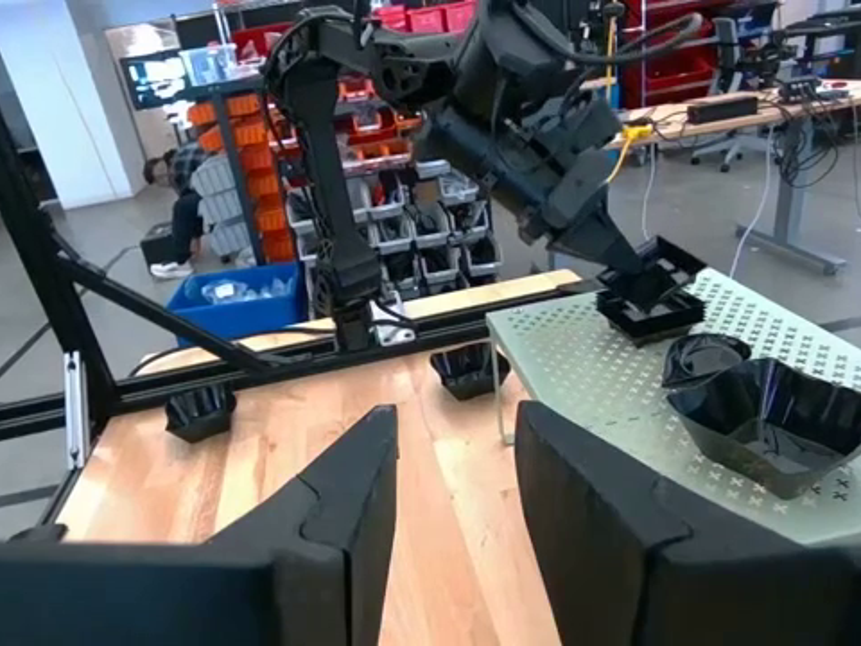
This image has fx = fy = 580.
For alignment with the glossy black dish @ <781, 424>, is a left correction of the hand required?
no
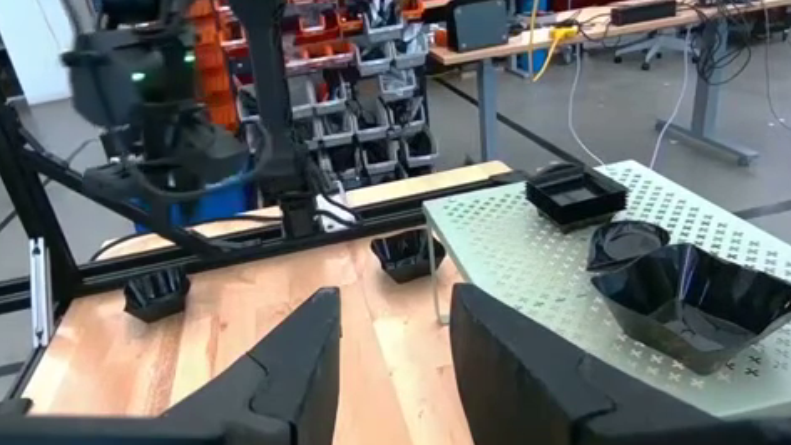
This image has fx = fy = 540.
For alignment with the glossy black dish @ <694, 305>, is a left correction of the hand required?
no
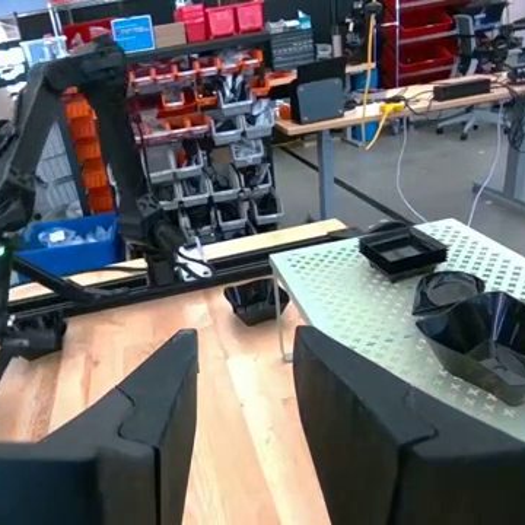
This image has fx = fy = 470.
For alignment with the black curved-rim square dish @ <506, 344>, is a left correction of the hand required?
no
